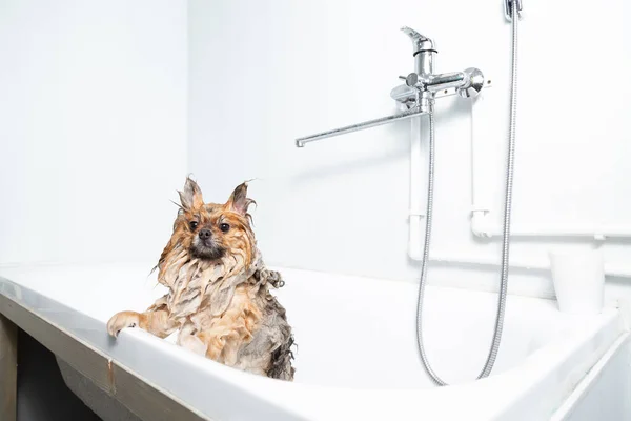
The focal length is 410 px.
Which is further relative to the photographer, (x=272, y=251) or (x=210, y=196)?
(x=210, y=196)

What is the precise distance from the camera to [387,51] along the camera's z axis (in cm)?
131

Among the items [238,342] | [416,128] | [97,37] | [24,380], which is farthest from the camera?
[97,37]

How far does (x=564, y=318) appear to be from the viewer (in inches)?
31.0

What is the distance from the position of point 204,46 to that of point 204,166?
2.00 ft

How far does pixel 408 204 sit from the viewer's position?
1.23 meters

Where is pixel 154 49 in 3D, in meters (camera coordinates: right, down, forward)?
(-0.81, -0.81, 2.06)

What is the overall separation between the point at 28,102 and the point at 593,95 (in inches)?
76.2

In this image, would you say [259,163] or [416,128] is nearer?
[416,128]

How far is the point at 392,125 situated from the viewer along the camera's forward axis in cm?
129

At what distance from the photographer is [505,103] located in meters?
1.05

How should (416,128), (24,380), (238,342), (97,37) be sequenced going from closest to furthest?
(238,342) → (416,128) → (24,380) → (97,37)

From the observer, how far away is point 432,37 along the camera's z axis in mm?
1200

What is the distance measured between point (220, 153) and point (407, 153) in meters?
1.06

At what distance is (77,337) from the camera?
2.50 ft

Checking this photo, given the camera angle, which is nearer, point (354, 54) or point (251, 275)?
point (251, 275)

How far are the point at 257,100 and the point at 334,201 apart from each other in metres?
0.65

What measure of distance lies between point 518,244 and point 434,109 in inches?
17.4

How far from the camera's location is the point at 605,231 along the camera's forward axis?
0.87 m

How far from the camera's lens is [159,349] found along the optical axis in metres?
0.53

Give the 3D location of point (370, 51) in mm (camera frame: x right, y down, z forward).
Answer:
(183, -528, 1359)

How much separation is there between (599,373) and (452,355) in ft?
1.22

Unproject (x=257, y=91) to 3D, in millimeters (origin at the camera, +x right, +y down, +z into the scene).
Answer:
(-255, -521, 1791)
